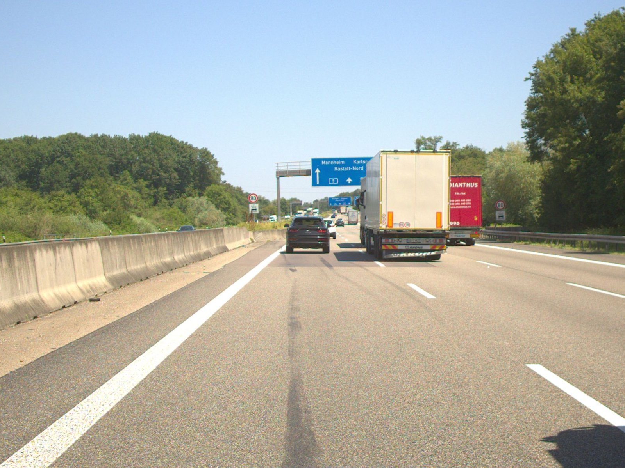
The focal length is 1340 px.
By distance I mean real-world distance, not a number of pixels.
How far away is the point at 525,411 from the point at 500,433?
1.12m

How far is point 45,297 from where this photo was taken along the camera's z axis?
21.5 m

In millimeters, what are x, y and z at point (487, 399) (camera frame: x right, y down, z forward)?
(1467, 1378, 11195)

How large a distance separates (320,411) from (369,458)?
6.84 ft

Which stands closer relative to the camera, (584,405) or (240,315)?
(584,405)

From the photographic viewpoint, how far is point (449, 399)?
445 inches

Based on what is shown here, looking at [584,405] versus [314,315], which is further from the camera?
[314,315]

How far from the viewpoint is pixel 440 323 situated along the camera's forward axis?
19.6 meters

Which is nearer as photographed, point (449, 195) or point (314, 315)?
point (314, 315)

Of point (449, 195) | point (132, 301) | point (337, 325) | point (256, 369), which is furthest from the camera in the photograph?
point (449, 195)

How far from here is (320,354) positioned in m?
14.9

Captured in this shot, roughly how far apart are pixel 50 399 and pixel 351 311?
438 inches

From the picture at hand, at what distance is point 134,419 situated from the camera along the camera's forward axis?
33.7ft

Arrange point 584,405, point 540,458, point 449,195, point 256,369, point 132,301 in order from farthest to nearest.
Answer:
point 449,195 → point 132,301 → point 256,369 → point 584,405 → point 540,458

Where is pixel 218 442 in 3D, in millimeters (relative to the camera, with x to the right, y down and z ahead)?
(-642, 1423, 9188)

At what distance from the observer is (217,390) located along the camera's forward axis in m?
11.9

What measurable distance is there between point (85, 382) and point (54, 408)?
5.65ft

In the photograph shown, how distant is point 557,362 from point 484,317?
6.29m

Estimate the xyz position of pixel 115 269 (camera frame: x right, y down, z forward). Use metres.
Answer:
(-4.29, 0.77, 29.14)

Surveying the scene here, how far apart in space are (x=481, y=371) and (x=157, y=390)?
3382mm

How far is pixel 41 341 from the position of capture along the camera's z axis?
55.3 feet

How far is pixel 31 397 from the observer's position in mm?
11339

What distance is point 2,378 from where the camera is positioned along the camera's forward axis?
12.8 metres
